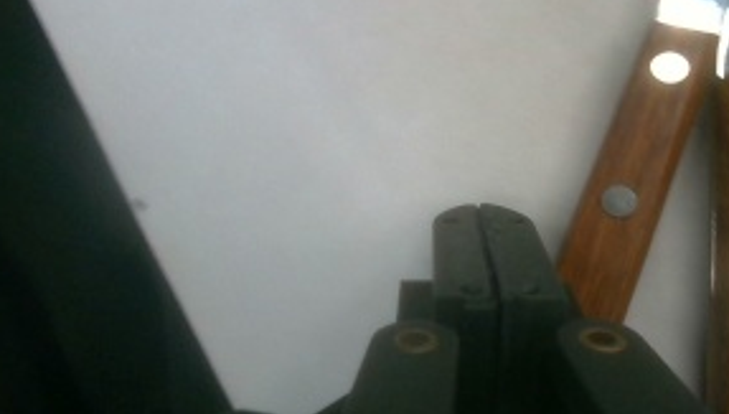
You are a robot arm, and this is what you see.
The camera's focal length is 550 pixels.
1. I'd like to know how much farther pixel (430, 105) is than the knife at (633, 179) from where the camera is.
My estimate is 3.6 cm.
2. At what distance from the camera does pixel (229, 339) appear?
Close to 12.2 cm.
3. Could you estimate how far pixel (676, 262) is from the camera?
About 10.3 cm.
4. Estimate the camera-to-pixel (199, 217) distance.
Looks like 12.8 cm.
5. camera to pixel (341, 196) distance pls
That's 12.1 cm.
